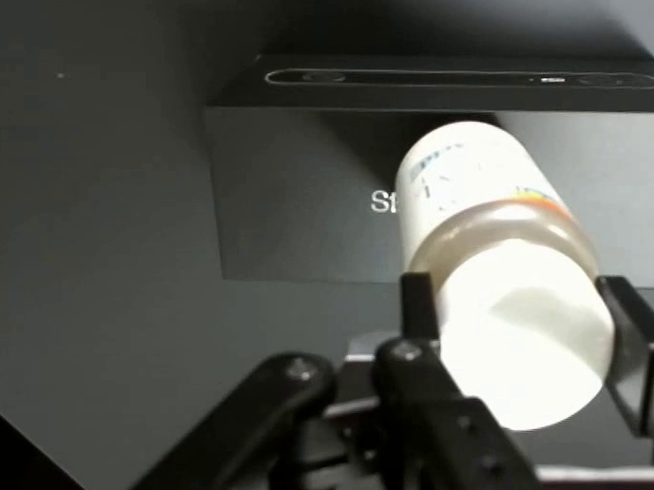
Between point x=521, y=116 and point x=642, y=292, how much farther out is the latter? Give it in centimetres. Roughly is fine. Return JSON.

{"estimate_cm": 15}

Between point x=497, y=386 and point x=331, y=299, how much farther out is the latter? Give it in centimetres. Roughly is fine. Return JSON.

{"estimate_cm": 27}

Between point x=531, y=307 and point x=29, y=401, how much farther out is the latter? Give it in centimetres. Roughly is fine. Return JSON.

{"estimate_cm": 33}

